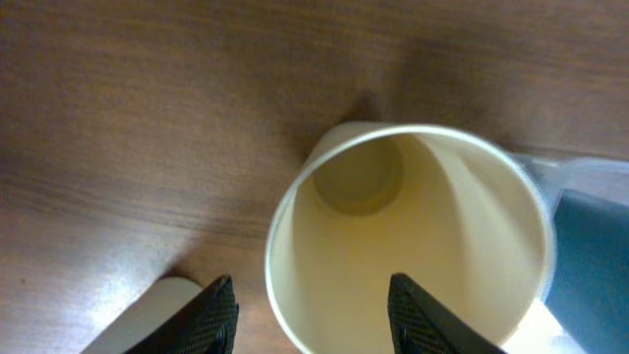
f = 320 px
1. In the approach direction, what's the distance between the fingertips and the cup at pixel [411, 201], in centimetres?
12.1 cm
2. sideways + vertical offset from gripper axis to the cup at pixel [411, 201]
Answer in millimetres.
Right by 67 mm, down by 40 mm
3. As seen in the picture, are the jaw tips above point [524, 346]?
Yes
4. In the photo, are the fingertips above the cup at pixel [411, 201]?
No
